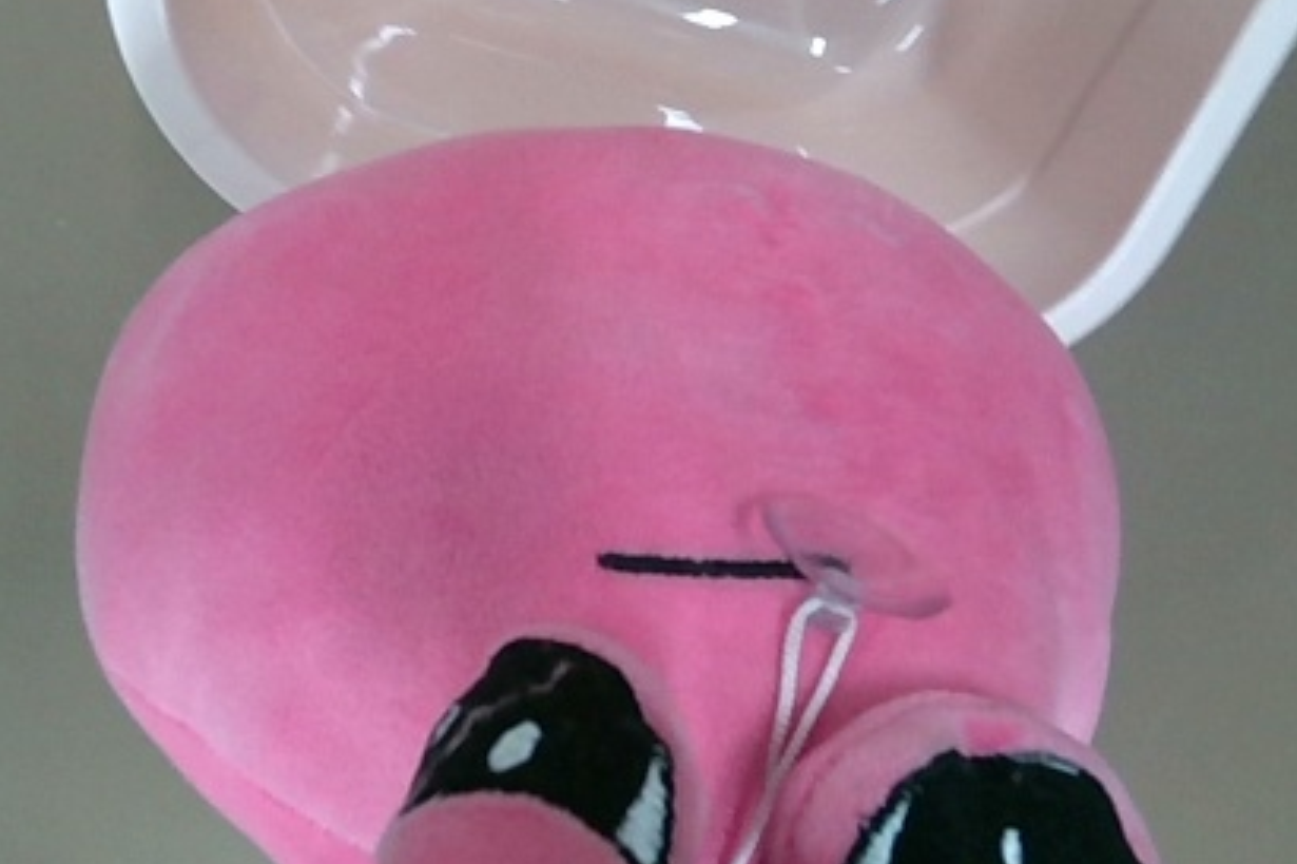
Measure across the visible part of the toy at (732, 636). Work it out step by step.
Real size ≈ 15.2 cm
Edge pixels: (123, 701), (1111, 596)
Size in the image = √((1111 - 123)² + (701 - 596)²) = 994 px
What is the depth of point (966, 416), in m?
0.18
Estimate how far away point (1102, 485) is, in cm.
19.4
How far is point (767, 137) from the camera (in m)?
0.39
